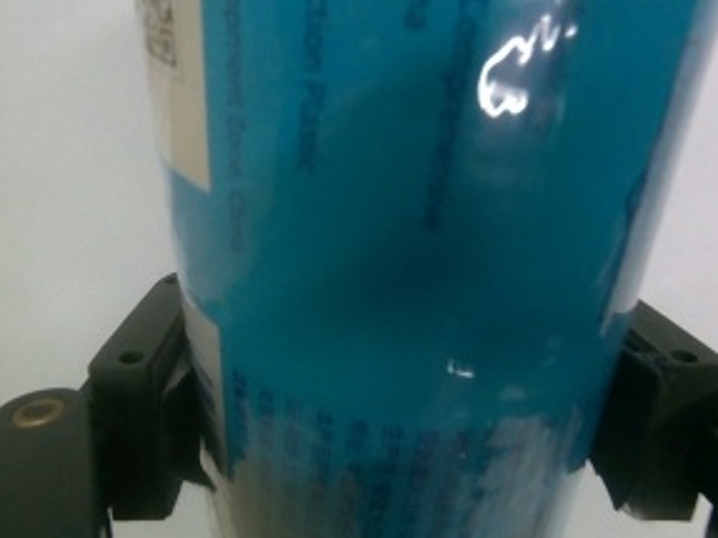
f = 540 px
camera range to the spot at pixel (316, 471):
65 millimeters.
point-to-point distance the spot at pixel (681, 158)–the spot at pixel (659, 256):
33 millimeters.
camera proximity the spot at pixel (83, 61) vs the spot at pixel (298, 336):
The spot at pixel (298, 336).
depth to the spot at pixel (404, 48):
47 millimeters.
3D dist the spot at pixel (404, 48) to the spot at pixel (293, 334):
32 millimeters.
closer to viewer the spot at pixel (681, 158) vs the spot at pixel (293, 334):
The spot at pixel (293, 334).
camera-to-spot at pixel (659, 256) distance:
190 millimeters.
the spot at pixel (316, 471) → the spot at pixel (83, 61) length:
154 millimeters.
